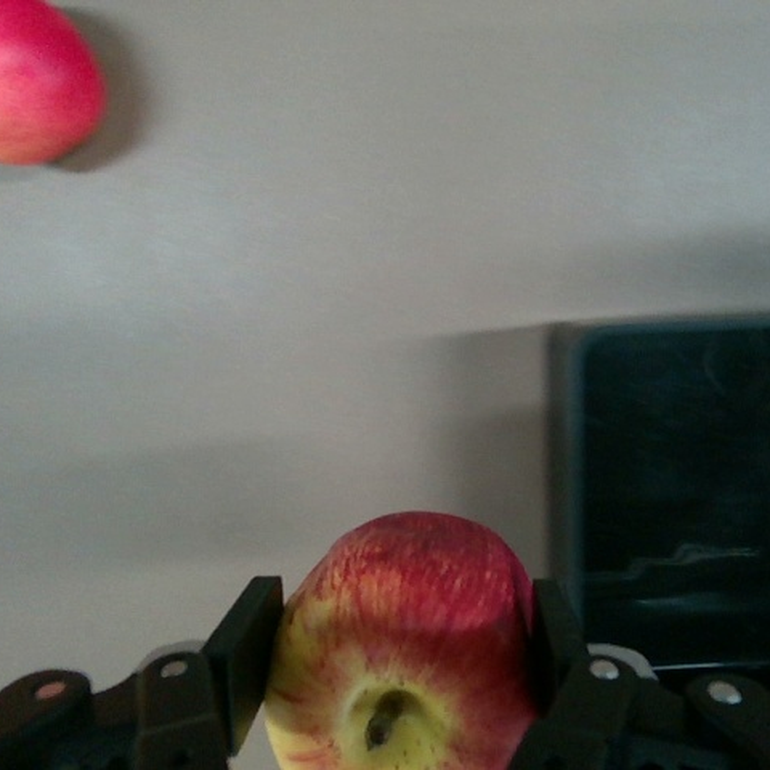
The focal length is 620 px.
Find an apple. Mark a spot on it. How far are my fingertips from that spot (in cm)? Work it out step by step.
Where the fingertips would meet: at (405, 627), depth ≈ 16.4 cm
Apple: at (400, 644), depth ≈ 12.6 cm
Ahead = object depth - fingertip depth = 12.6 - 16.4 = -3.8 cm
Right of the fingertips ≈ 0.1 cm
Down from the fingertips ≈ -1.1 cm
Distance = sqrt(ahead^2 + right^2 + down^2) = sqrt((-3.8)^2 + 0.1^2 + (-1.1)^2) = 4.0 cm
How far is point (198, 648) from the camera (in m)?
0.124
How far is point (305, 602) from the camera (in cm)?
13.7
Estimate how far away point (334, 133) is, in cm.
32.0
